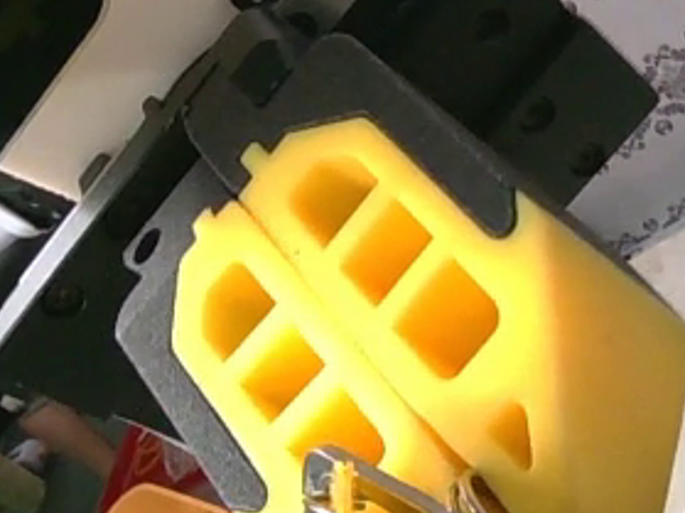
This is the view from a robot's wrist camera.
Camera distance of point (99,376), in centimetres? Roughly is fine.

It's about 16 centimetres away.

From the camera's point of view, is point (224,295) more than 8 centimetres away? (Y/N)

Y

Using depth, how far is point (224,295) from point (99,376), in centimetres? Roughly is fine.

Around 4 centimetres.

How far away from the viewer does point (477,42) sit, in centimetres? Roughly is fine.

The depth is 16 centimetres.

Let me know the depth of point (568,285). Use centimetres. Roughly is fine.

That's 10 centimetres.

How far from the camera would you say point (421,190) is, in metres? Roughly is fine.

The camera is 0.11 metres from point (421,190).

